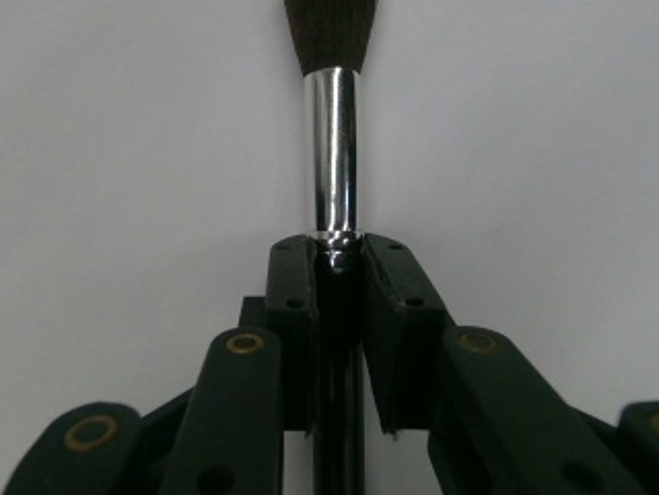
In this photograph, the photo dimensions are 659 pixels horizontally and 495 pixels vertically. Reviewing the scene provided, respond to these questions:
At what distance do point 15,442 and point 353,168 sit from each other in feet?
0.35

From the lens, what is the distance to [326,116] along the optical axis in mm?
88

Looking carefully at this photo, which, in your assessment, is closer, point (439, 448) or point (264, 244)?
point (439, 448)

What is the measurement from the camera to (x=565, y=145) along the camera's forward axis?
117mm

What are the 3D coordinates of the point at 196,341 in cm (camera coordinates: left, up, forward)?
(3.3, -2.3, 10.9)

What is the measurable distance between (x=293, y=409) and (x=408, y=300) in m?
0.03

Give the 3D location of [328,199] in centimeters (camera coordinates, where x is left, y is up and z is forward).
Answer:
(0.0, 1.0, 8.9)

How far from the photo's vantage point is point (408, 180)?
11.4cm

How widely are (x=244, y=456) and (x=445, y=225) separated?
0.08m

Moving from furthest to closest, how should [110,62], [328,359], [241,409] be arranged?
[110,62] → [328,359] → [241,409]

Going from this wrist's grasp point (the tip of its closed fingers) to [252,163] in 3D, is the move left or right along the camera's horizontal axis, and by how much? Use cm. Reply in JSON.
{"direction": "left", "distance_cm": 1.9}

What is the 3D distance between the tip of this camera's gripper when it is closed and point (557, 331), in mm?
58

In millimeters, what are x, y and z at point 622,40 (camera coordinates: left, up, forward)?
(-74, 53, 119)

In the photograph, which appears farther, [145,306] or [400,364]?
[145,306]

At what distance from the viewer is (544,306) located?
0.12 m

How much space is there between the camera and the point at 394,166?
0.11 meters

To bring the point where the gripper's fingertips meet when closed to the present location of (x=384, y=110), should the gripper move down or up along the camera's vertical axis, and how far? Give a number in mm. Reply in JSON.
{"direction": "up", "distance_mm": 42}

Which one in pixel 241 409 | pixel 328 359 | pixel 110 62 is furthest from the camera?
pixel 110 62

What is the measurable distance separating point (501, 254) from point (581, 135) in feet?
0.12

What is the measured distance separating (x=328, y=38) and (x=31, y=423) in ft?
0.38

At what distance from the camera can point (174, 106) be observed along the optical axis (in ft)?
0.36

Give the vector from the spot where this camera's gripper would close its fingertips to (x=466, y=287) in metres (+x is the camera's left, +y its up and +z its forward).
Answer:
(-0.034, -0.002, 0.000)

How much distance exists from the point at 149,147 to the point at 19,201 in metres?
0.04

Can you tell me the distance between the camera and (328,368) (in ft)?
0.29

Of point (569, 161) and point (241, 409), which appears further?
point (569, 161)

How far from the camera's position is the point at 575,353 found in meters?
0.12

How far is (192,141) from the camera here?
11.1 centimetres
